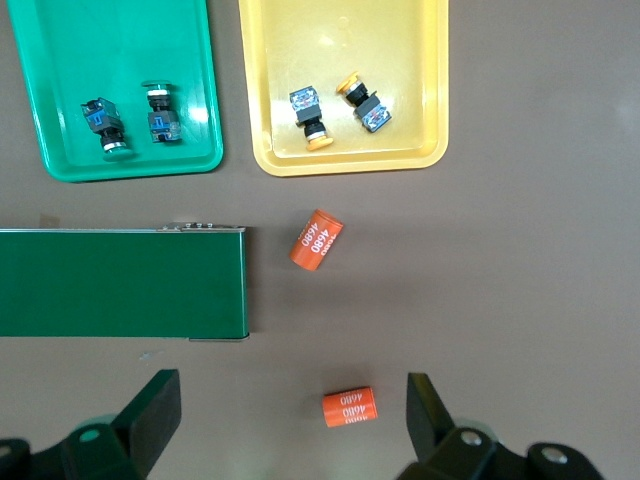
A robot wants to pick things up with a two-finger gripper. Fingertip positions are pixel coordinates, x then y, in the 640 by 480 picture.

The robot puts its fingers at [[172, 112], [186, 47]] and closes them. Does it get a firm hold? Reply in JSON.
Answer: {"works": false, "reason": "finger_hits_object"}

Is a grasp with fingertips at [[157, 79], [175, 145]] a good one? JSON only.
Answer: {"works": true}

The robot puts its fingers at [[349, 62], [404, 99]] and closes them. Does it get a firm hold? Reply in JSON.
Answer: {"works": false, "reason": "misses"}

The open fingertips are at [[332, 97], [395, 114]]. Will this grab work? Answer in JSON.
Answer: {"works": true}

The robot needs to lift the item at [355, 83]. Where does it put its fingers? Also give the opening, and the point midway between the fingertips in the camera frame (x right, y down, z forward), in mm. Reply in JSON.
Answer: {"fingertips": [[347, 117], [380, 91]], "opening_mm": 56, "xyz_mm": [57, -189, 531]}

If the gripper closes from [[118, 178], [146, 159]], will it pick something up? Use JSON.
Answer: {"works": false, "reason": "misses"}

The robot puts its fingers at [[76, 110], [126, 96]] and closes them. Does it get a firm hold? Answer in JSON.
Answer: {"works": true}

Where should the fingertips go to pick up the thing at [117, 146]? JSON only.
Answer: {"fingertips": [[97, 137], [129, 123]]}

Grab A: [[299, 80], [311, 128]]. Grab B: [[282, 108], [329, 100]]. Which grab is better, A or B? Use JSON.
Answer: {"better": "B", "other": "finger_hits_object"}

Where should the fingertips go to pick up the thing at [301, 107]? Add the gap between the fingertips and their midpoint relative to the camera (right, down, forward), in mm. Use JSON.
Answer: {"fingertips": [[292, 126], [329, 113]], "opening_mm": 54, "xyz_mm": [-16, -169, 535]}

